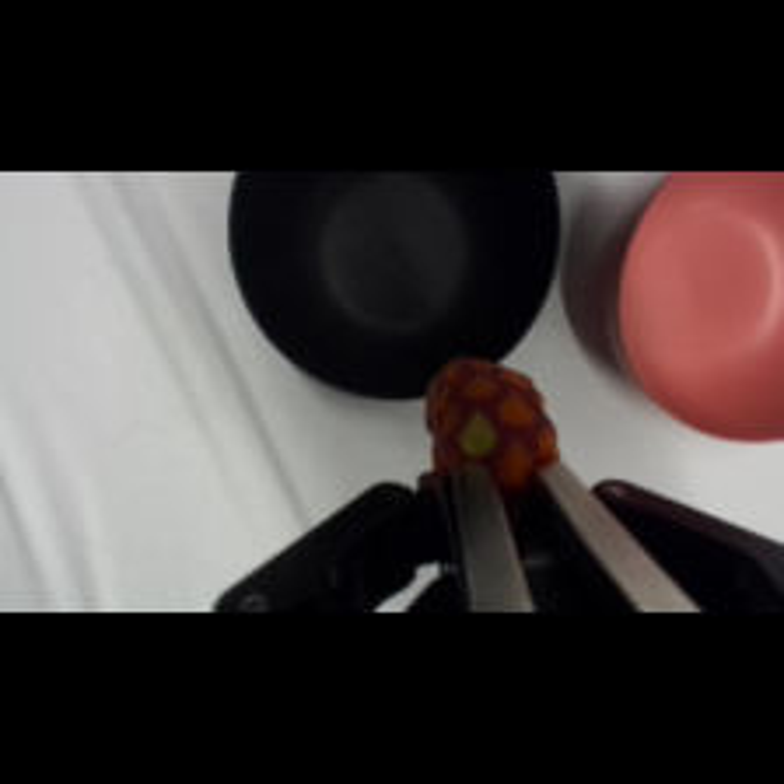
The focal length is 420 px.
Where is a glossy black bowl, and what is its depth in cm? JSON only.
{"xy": [393, 278], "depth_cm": 28.4}
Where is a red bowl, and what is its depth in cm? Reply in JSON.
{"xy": [708, 299], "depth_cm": 28.7}
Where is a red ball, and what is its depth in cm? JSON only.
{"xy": [491, 425], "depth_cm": 11.6}
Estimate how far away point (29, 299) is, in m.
0.289
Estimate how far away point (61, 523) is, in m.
0.318
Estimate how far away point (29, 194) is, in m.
0.277
